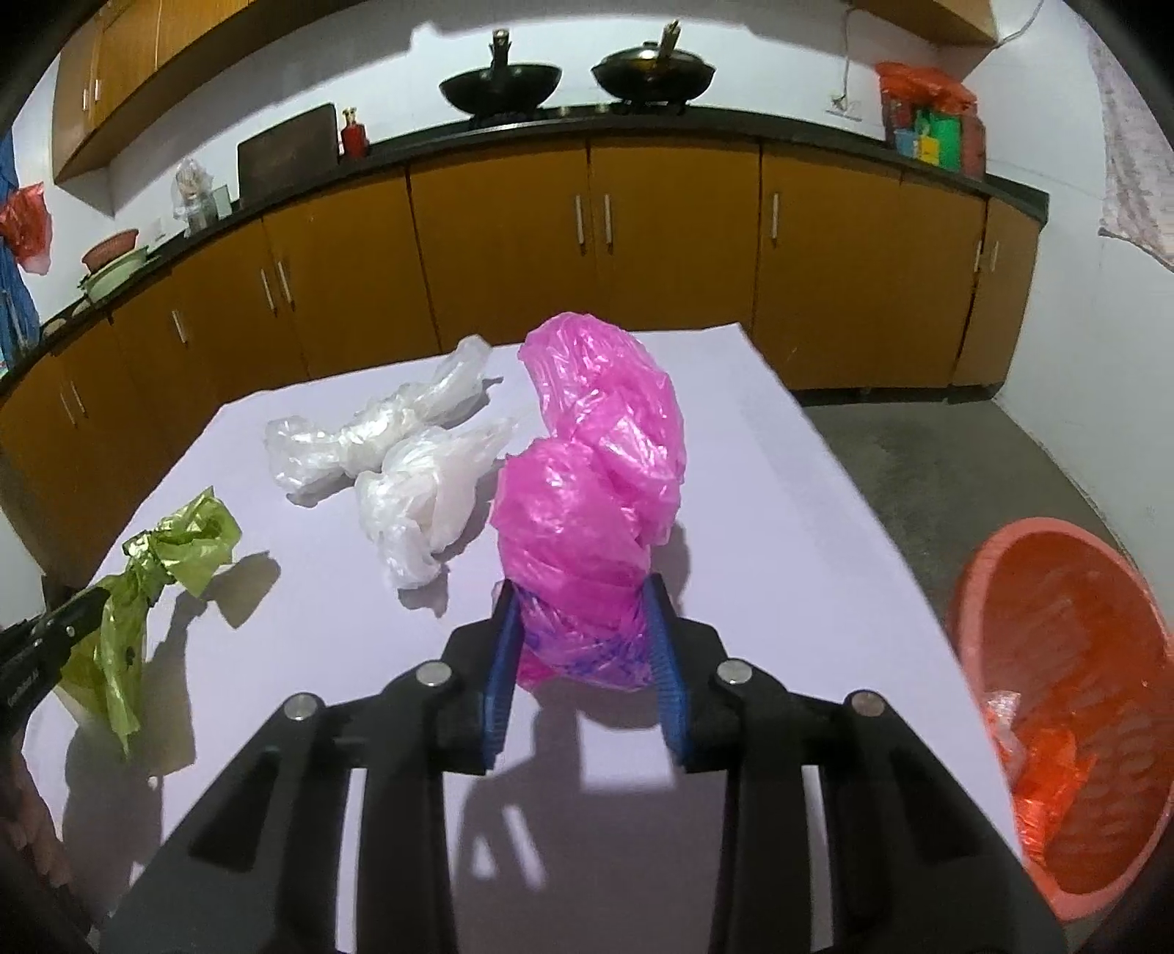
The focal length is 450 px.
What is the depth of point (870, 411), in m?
1.153
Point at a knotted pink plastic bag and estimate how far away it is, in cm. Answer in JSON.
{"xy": [585, 505], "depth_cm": 11.0}
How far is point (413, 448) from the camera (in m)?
0.214
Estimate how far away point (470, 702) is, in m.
0.071
